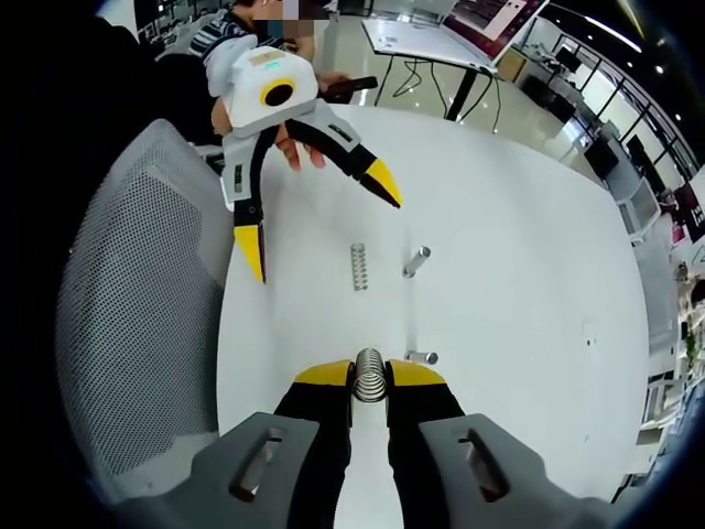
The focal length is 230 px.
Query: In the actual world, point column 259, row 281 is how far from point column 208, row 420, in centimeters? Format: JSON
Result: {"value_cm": 19.9}
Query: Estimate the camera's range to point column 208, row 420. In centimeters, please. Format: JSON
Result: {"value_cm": 19.3}
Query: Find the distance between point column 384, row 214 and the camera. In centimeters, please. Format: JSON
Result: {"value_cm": 30.1}
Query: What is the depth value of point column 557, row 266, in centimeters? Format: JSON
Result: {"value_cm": 30.7}
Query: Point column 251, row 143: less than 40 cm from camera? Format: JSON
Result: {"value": true}
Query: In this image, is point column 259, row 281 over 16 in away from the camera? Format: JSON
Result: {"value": false}
